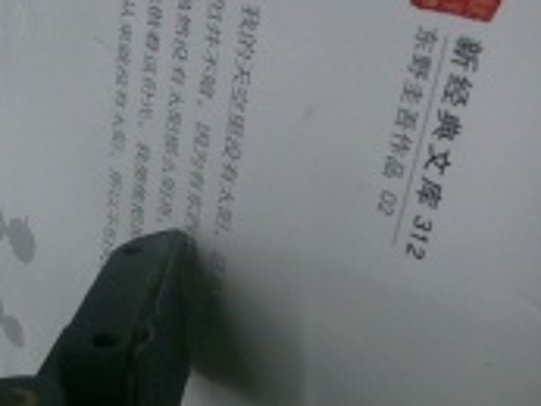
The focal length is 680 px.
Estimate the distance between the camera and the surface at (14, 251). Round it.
about 16 cm
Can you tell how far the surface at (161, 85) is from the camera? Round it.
about 11 cm
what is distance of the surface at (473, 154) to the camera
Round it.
about 8 cm
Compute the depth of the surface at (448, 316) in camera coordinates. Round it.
about 8 cm
